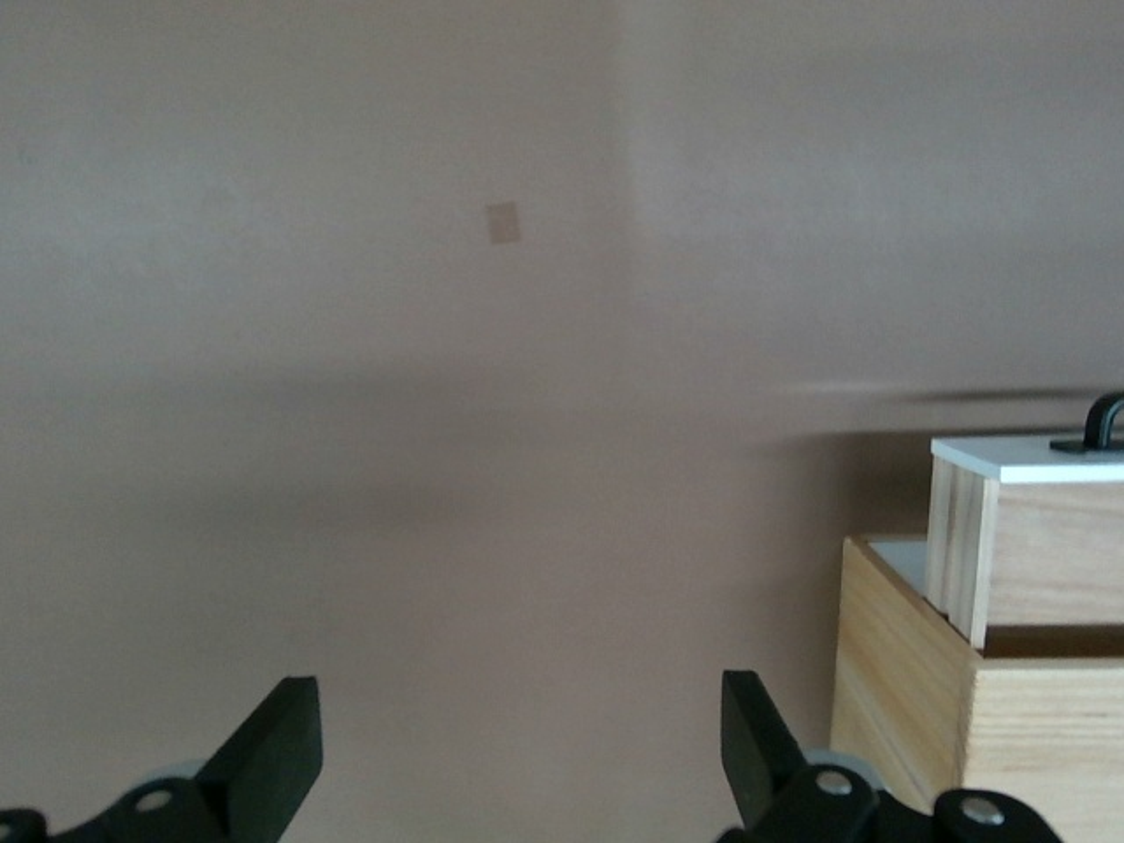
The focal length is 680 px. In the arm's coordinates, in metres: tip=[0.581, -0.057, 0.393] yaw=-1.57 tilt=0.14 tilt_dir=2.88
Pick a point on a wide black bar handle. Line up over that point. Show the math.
Wide black bar handle: pixel (1095, 420)
Spot straight below the gripper: (573, 395)
Offset right in the picture ≈ 0.307 m
Offset up in the picture ≈ 0.010 m (measured in the arm's xy plane; from this camera angle, the point appears below the landing spot)
Picture right, in the arm's axes = (cos(yaw), sin(yaw)) = (cos(-1.57), sin(-1.57)) = (0.001, -1.000)
Picture up, in the arm's axes = (-sin(yaw), cos(yaw)) = (1.000, 0.001)
Move = offset right × picture right + offset up × picture up = 0.307 × (0.001, -1.000) + 0.010 × (1.000, 0.001) = (0.010, -0.307) m
Goal = tip + move = (0.581, -0.057) + (0.010, -0.307) = (0.591, -0.364) m
Length of the move = √(0.010² + (-0.307)²) = 0.307 m
Lined up already (within 0.02 m)? 0.307 ≥ 0.02, so no
